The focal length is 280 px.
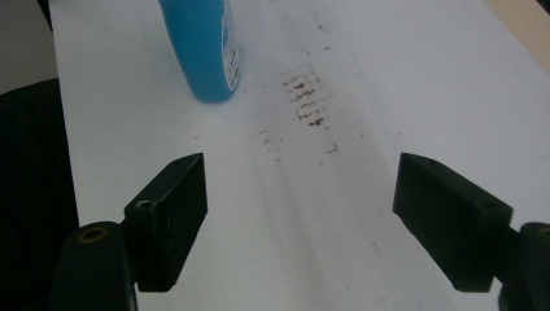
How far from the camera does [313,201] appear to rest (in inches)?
10.10

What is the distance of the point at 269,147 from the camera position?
27.5cm

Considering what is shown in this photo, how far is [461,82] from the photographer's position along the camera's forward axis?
11.99 inches

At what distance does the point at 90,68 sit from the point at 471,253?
36.5 centimetres

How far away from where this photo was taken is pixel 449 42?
12.75 inches

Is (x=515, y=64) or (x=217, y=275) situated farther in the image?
(x=515, y=64)

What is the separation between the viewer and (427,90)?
30.0 cm

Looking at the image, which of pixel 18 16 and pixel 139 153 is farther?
pixel 18 16

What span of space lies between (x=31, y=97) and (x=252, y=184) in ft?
1.232

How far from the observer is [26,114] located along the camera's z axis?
390mm

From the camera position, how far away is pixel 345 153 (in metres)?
0.273

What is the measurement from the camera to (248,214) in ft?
0.826

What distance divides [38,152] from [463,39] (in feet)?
1.850

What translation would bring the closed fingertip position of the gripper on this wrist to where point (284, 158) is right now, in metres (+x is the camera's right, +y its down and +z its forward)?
(0.001, -0.003, 0.159)

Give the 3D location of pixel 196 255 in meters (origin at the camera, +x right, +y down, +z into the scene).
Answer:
(-0.066, 0.086, 0.239)

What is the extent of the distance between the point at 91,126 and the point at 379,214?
0.291 metres

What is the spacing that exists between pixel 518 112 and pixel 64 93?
476mm

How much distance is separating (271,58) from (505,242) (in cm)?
28.1

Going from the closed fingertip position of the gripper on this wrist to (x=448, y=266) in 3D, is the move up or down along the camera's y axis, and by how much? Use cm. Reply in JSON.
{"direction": "down", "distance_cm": 2.5}

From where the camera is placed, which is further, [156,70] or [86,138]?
[156,70]

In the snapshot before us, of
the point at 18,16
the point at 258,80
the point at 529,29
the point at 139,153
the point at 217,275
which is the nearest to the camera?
the point at 217,275

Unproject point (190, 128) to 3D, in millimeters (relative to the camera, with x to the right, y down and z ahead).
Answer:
(-84, -26, 281)

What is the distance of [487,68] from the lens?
0.312 meters

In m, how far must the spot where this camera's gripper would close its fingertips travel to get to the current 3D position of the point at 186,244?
0.049

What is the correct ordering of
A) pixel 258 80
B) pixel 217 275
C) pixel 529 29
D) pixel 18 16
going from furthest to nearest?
pixel 18 16
pixel 529 29
pixel 258 80
pixel 217 275

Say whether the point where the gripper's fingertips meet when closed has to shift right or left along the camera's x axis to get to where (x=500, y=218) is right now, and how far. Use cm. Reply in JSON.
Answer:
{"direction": "right", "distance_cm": 4.6}

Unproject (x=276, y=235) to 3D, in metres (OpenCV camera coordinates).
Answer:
(0.002, 0.070, 0.246)
